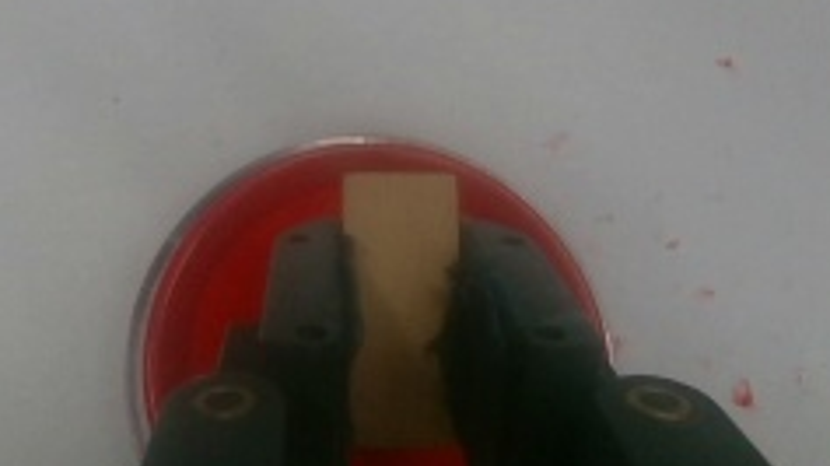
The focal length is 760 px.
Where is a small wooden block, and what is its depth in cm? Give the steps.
Pixel: (400, 204)
Edges: (400, 173), (400, 446)
Apparent size = 446 - 173 = 273 px
Actual size ≈ 3.5 cm
Depth = focal length · actual size / apparent size = 760 · 3.5 / 273 = 9.7 cm
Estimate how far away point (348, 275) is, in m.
0.095
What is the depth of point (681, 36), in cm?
16.7
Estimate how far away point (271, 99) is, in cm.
14.9
